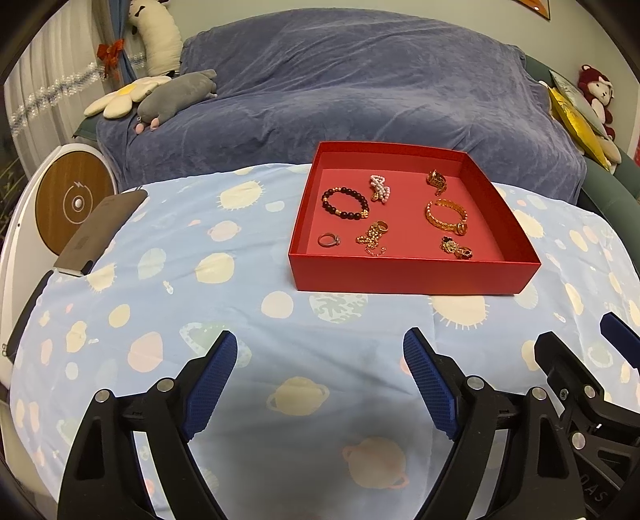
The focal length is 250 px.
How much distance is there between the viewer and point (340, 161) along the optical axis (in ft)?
1.18

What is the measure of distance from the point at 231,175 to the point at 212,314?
0.25 m

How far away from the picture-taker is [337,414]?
0.16 m

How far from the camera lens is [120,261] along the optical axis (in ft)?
0.87

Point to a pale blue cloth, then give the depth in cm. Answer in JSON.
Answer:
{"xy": [180, 280], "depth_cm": 24.0}

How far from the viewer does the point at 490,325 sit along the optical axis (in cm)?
19.1

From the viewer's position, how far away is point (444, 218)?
0.28m

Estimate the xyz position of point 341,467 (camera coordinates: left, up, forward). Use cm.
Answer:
(-1.4, -13.6, 12.9)

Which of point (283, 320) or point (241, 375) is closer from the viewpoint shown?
point (241, 375)

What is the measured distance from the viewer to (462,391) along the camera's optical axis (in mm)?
65

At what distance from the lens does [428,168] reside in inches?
13.68

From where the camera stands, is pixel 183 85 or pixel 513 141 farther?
pixel 183 85

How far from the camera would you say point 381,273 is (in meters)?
0.20

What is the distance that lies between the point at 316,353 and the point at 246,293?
3.53 inches

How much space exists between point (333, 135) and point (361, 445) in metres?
0.78

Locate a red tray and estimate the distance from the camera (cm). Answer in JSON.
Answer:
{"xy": [411, 276], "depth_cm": 19.8}

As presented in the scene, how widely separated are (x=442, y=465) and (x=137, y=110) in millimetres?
1384

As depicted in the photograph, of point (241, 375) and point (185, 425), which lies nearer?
point (185, 425)

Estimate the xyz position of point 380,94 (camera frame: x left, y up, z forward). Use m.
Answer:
(-0.221, 0.652, 0.740)
